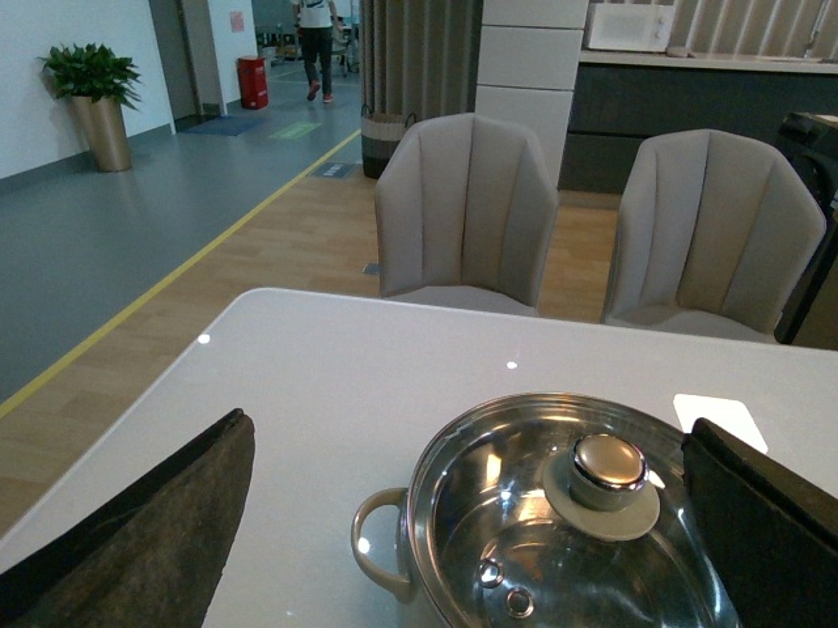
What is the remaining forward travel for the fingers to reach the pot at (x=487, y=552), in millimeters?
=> Approximately 188 mm.
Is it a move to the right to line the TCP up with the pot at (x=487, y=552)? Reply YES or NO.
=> YES.
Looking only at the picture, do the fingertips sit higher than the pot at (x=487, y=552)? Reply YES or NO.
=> YES.
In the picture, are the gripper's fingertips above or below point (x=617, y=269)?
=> Below.
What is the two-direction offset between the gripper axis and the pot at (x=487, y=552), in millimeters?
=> Right 47 mm, down 295 mm.
